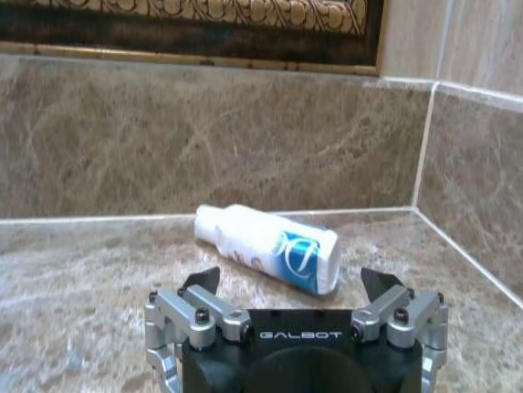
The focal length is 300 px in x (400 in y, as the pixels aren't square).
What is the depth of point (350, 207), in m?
0.372
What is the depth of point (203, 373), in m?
0.107
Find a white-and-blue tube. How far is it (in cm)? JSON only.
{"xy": [267, 248], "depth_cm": 24.1}
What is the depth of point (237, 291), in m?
0.244
